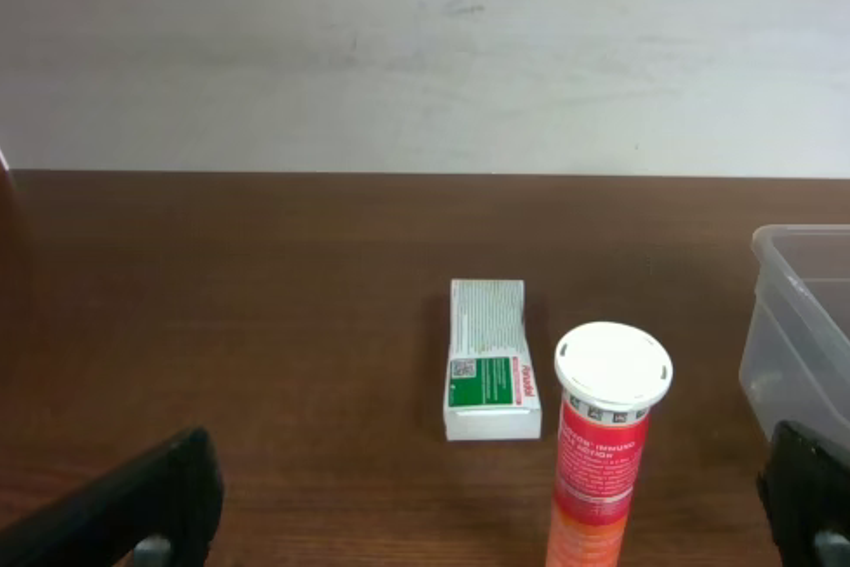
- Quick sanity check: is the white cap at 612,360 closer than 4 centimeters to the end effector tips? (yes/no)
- no
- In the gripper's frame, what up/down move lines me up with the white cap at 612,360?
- down by 2.7 centimeters
